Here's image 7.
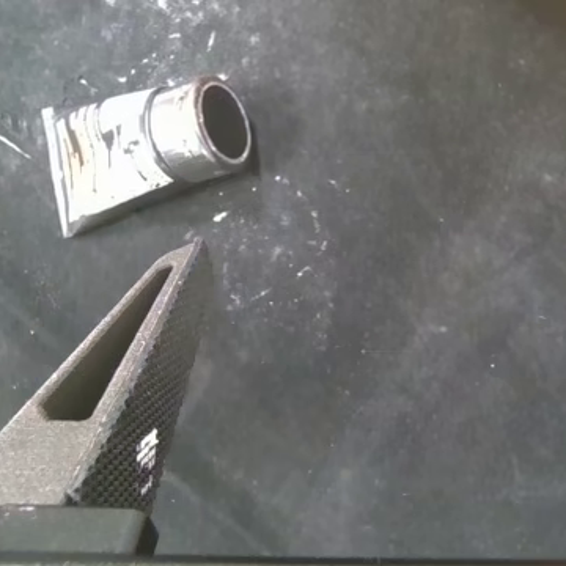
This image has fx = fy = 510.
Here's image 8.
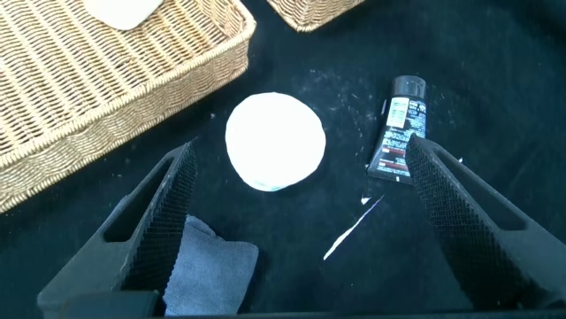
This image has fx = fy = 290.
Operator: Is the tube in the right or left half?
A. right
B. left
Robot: A.
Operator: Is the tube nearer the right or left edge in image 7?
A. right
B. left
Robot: B.
